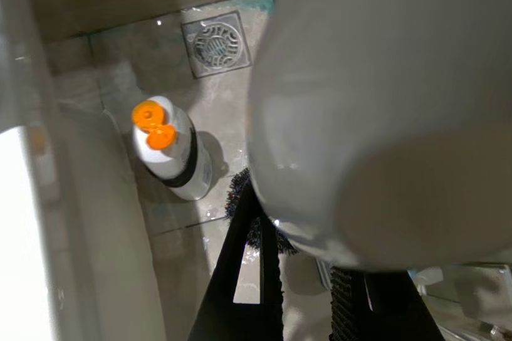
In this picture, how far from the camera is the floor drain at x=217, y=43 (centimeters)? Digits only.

67.1

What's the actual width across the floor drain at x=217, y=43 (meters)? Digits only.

0.097

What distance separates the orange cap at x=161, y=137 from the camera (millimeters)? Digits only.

375

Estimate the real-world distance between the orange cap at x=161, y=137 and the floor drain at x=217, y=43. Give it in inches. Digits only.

14.3

